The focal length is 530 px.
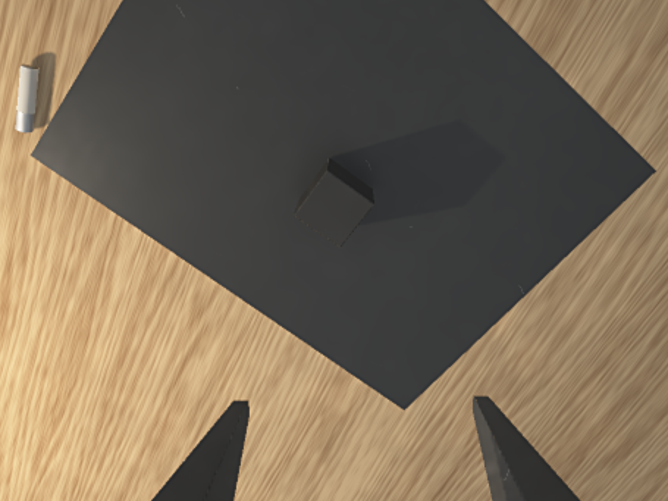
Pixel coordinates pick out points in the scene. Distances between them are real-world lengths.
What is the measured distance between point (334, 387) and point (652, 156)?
1.012 feet

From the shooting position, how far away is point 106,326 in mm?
445

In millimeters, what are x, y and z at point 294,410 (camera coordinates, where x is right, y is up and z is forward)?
(-35, -142, 472)

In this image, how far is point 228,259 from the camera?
0.418 meters

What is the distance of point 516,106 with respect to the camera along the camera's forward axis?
1.202 ft

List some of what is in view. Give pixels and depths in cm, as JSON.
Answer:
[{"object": "battery", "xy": [27, 99], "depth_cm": 36.8}]

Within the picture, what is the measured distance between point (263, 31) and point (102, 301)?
246mm

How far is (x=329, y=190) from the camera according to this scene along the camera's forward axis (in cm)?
35.4

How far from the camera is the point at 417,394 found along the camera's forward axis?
46.1cm

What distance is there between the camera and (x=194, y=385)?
46.5 cm

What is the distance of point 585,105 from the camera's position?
0.364m

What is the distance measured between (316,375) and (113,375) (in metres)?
0.173

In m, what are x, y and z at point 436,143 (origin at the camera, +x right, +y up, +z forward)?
(0.074, 0.076, 0.378)

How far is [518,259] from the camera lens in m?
0.410

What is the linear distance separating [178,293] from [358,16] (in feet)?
0.812
